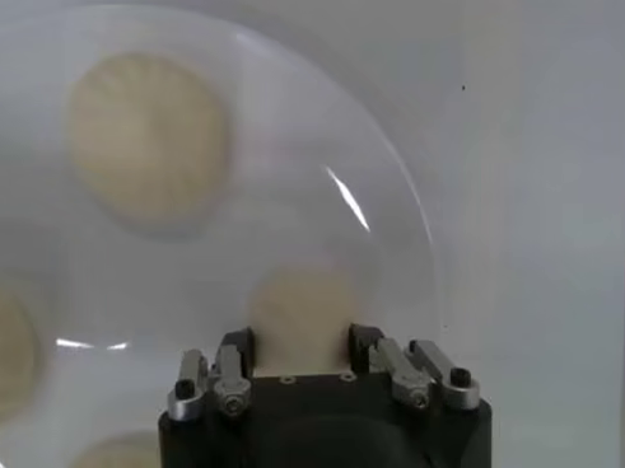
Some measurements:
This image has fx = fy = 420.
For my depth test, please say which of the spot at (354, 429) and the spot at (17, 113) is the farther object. spot at (17, 113)
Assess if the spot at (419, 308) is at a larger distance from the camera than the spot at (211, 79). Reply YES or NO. YES.
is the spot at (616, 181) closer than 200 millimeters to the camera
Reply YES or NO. NO.
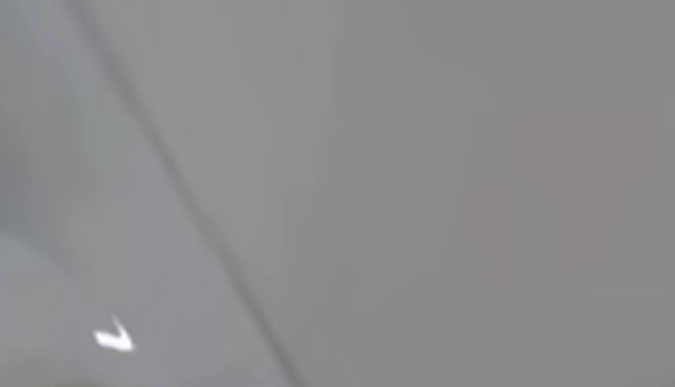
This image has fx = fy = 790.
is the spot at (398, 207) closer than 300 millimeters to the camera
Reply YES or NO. NO.
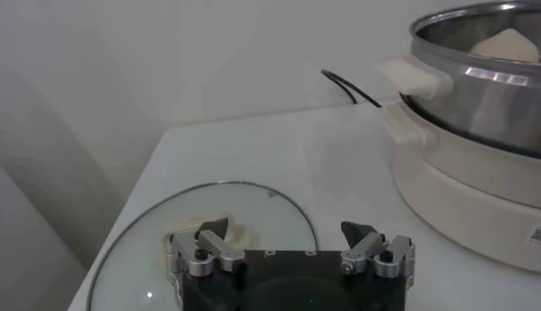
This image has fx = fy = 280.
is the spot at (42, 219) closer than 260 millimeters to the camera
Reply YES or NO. NO.
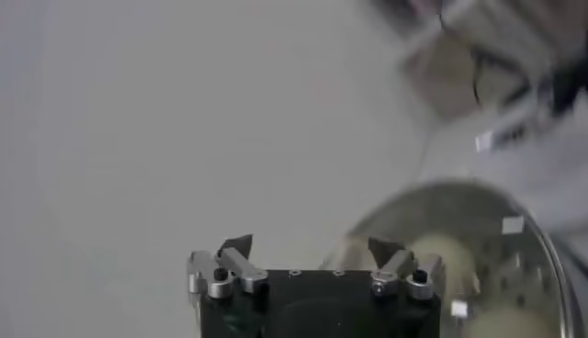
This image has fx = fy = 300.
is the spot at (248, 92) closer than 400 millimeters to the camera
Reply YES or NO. NO.
